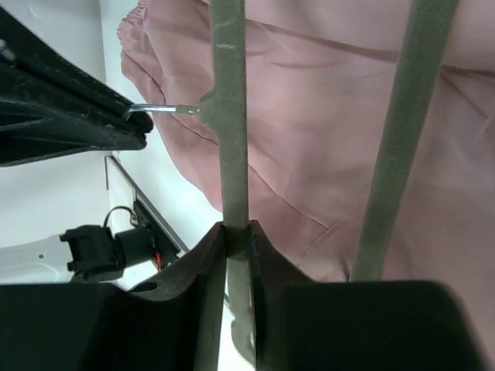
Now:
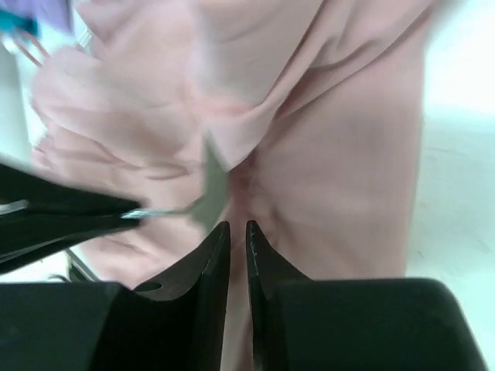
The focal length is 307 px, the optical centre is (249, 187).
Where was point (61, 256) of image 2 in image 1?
[125, 192]
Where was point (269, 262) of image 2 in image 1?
on the gripper
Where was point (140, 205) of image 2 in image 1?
moved
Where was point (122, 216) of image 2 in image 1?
moved
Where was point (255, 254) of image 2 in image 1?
on the gripper
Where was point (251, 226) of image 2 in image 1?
on the gripper
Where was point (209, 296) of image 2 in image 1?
on the gripper
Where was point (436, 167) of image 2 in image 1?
out of view
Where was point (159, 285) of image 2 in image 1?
on the gripper
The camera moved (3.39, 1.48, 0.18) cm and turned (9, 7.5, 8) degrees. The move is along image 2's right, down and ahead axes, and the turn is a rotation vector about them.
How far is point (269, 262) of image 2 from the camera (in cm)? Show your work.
In image 1: it moves with the camera, so can't triangulate
Depth by eye ≈ 9.1 cm
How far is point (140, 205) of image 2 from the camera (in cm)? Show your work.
In image 1: it moved, so can't triangulate
Depth by eye ≈ 15.3 cm
